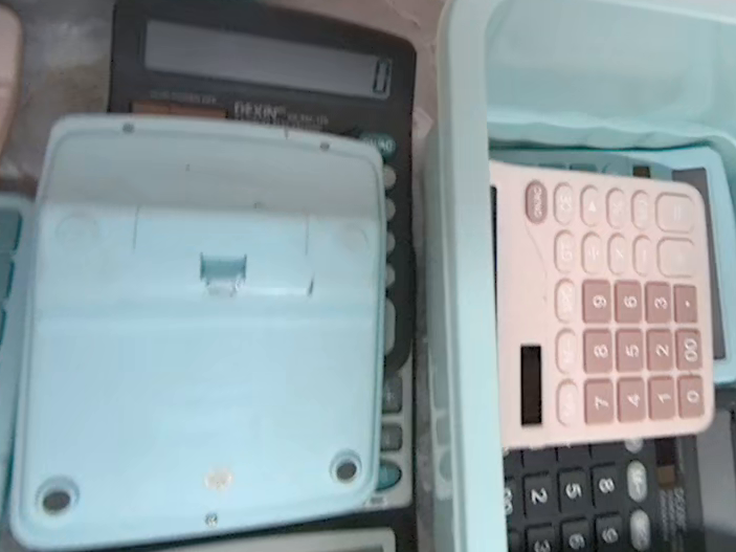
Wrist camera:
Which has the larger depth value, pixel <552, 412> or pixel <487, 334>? Pixel <552, 412>.
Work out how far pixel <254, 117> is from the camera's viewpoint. Around 32.0 centimetres.
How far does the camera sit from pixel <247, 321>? Around 28.4 centimetres.
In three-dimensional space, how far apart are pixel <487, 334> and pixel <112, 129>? Around 17.3 centimetres.
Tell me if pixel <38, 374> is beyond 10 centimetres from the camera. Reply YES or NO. YES.
